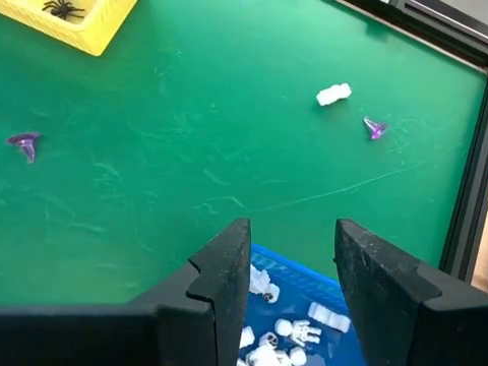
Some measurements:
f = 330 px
(1) Quick one: in the hand's frame, is the yellow basket at 86,32 up or down from the tool line, and how far? I need it in mm. Answer in JSON. Count down as positive.
Solution: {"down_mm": -74}
(2) You're looking through the wrist camera. How would you move to aim straight at the black frame rail at 432,20? I need it in mm. Answer in JSON. Count left and down as positive.
Solution: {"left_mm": -153, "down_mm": -91}
(3) How far apart sideways are the gripper tips and the blue basket at 313,284, and in what direction? I need it in mm. Answer in JSON. Count left as positive.
Solution: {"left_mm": -19}
(4) Determine the left-right offset of the yellow basket at 86,32 from the fingertips. I need it in mm. Answer in JSON. Count left as positive.
Solution: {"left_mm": 150}
(5) Camera-to-blue basket at 313,284 range? I need it in mm. Answer in JSON.
Solution: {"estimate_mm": 231}
(6) How far must I push the gripper forward so the fingertips line up with the black frame rail at 432,20? I need it in mm. Answer in JSON.
Solution: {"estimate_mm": 276}
(7) How far from the camera would you say the yellow basket at 86,32 is? I need it in mm. Answer in JSON.
Solution: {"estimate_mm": 248}
(8) vertical distance from gripper axis to the blue basket at 313,284 (end-effector frame)? I need it in mm. Answer in JSON. Positive means down.
Solution: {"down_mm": 92}
